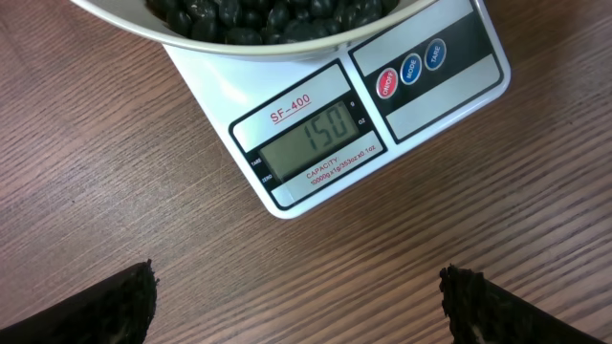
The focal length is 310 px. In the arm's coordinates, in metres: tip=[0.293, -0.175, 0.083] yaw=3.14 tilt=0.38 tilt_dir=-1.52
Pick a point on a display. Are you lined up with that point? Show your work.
Display: pixel (302, 146)
Spot straight below the gripper: (308, 216)
Offset right in the image ≈ -0.003 m
Offset up in the image ≈ 0.042 m
Image right, in the arm's axes = (cos(yaw), sin(yaw)) = (cos(3.14), sin(3.14)) = (-1.000, 0.002)
Image up, in the arm's axes = (-sin(yaw), cos(yaw)) = (-0.002, -1.000)
Move = offset right × image right + offset up × image up = -0.003 × (-1.000, 0.002) + 0.042 × (-0.002, -1.000) = (0.003, -0.042) m
New position = tip + move = (0.293, -0.175) + (0.003, -0.042) = (0.296, -0.217) m
Length of the move = √(0.003² + (-0.042)²) = 0.042 m
Lined up (within 0.02 m)? 0.042 ≥ 0.02, so no
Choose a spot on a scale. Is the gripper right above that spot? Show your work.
Scale: pixel (317, 118)
Spot straight below the gripper: (308, 216)
Offset right in the image ≈ 0.005 m
Offset up in the image ≈ 0.057 m
Image right, in the arm's axes = (cos(yaw), sin(yaw)) = (cos(3.14), sin(3.14)) = (-1.000, 0.002)
Image up, in the arm's axes = (-sin(yaw), cos(yaw)) = (-0.002, -1.000)
Move = offset right × image right + offset up × image up = 0.005 × (-1.000, 0.002) + 0.057 × (-0.002, -1.000) = (-0.005, -0.057) m
New position = tip + move = (0.293, -0.175) + (-0.005, -0.057) = (0.288, -0.232) m
Length of the move = √((-0.005)² + (-0.057)²) = 0.057 m
Lined up (within 0.02 m)? 0.057 ≥ 0.02, so no
